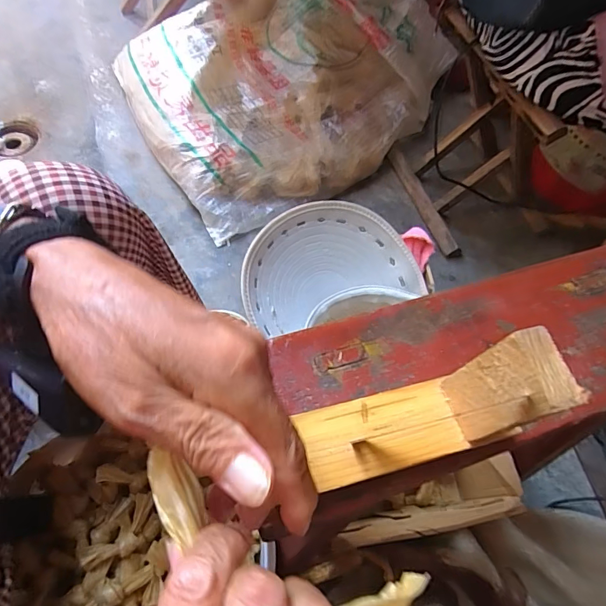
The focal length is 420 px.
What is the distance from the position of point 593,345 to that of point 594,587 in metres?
0.390

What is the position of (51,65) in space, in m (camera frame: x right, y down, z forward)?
(-0.626, -0.583, 1.011)

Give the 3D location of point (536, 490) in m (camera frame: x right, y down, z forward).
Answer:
(0.366, 0.302, 0.693)

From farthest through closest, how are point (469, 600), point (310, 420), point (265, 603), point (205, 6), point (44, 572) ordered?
point (205, 6) > point (469, 600) > point (44, 572) > point (310, 420) > point (265, 603)

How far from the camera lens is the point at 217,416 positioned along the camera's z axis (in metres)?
0.144

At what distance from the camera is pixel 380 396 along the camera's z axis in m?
0.263

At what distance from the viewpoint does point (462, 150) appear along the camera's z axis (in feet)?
3.223

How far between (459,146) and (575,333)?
2.450 ft

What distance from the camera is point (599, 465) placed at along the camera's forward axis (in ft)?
2.309

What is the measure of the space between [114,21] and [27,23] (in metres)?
0.243

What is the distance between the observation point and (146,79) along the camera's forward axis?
0.844 m

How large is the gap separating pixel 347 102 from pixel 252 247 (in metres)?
0.624

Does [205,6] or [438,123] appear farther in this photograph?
[438,123]

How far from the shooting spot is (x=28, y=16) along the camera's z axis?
43.03 inches

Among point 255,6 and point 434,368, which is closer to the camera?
point 434,368

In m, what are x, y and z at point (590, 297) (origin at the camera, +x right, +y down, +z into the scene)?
(0.220, -0.002, 0.351)

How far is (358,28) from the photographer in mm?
906

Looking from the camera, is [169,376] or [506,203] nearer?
[169,376]

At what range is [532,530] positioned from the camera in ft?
1.954

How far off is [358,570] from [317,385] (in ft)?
1.115

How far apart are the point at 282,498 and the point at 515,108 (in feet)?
2.368

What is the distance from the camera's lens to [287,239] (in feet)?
1.627

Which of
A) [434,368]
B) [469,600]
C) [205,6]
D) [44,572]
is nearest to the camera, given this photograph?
[434,368]
